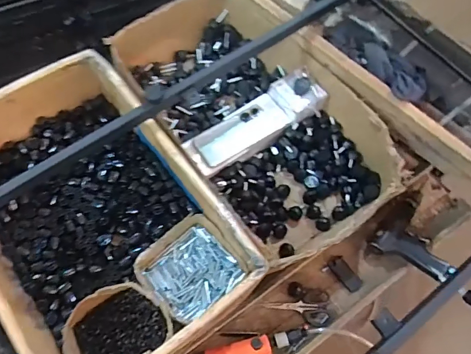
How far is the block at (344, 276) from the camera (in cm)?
79.2
